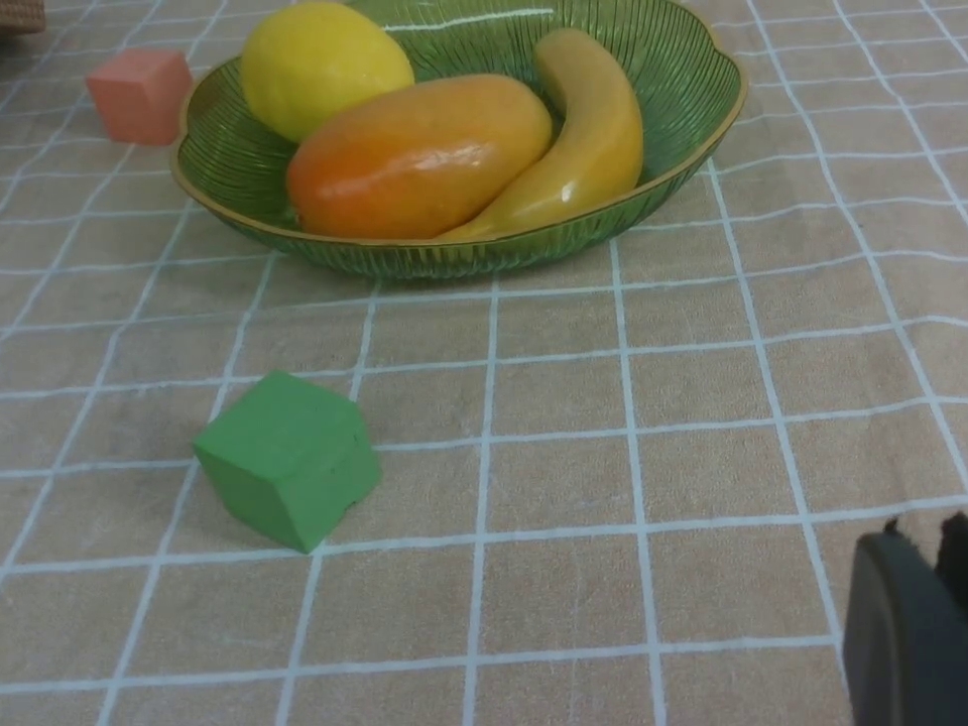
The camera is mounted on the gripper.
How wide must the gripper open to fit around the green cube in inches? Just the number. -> 2.0
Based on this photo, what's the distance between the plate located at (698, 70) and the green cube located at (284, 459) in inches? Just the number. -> 10.8
